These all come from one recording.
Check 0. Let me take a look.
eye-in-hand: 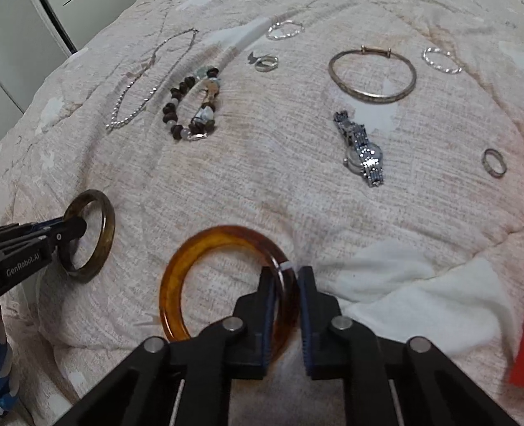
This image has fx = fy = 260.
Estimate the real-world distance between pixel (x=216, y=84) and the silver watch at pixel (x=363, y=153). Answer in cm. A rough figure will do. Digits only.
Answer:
13
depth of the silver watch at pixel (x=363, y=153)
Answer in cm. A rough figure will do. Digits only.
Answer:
13
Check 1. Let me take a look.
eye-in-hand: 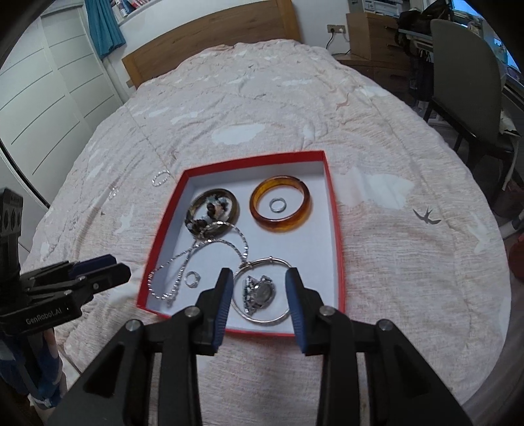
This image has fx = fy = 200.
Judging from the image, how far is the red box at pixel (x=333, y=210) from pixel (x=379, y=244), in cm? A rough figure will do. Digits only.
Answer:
6
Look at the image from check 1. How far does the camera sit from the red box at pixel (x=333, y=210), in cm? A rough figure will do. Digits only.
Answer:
19
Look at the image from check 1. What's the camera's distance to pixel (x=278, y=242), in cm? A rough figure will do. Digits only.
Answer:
22
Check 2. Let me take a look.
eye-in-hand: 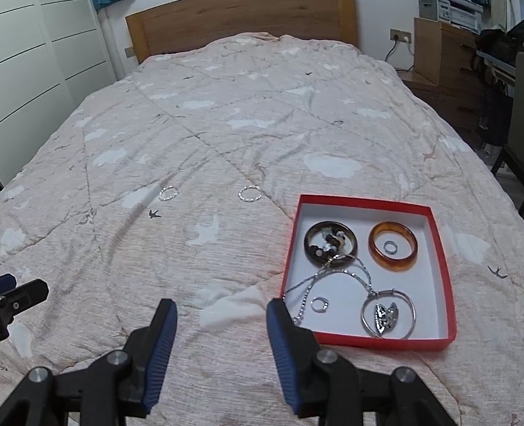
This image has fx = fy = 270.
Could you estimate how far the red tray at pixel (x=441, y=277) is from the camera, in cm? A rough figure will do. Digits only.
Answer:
28
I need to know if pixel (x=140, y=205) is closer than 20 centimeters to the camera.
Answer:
No.
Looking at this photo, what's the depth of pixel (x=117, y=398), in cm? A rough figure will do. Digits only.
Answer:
5
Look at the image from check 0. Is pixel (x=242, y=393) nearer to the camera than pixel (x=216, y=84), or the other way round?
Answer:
pixel (x=242, y=393)
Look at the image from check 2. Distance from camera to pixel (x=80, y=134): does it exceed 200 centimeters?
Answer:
No.
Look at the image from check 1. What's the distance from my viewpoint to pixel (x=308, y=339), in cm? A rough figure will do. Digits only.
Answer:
6
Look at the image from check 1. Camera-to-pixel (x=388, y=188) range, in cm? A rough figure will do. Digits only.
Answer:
21
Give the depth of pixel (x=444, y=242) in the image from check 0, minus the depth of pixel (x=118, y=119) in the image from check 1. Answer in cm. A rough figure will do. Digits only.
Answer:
-77
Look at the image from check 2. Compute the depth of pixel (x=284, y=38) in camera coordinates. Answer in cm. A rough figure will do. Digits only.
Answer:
132
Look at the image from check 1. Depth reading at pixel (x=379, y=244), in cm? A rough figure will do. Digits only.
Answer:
17
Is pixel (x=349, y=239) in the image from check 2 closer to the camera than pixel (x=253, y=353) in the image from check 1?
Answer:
No.
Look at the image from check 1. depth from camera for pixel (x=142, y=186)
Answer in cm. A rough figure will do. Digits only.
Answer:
35
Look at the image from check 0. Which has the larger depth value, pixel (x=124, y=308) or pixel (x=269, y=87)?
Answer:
pixel (x=269, y=87)
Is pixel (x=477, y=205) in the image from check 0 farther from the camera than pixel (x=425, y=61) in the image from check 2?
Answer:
No.
